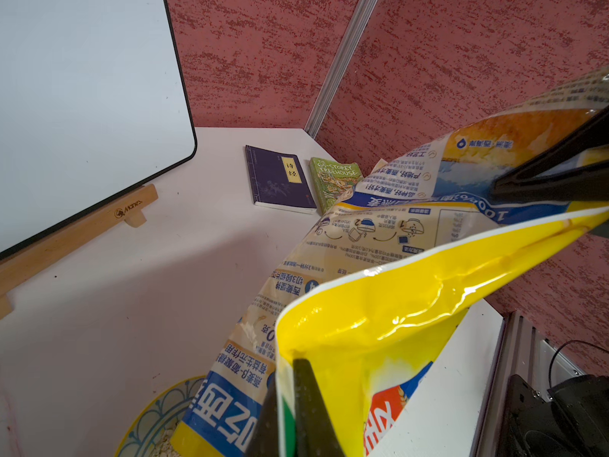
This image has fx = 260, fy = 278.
Out of the surface at <236, 105> and the surface at <162, 251>, which one is the farther away? Reply in plain English.

The surface at <236, 105> is deeper.

Out of the surface at <46, 224> and the surface at <558, 136>, which one is the farther away? Reply in plain English.

The surface at <46, 224> is deeper.

Out of the surface at <149, 422> and the surface at <133, 201>, which one is the farther away? Reply in plain English.

The surface at <133, 201> is deeper.

What's the depth of the surface at <421, 375> in this frame, in inches? Round it. Reply in plain English.

I'd estimate 6 inches.

Compute the norm of the vector from the surface at <162, 251> to the surface at <46, 224>. [inches] Round it. Reply in plain English.

I'd say 5 inches.

Taking depth into account, what's the distance between the surface at <236, 105> and the surface at <133, 201>, in inches? Round it. Reply in plain English.

Roughly 16 inches.

How far is the surface at <421, 375> away from the surface at <149, 422>, in inches? Round it. Reply in plain English.

Approximately 7 inches.

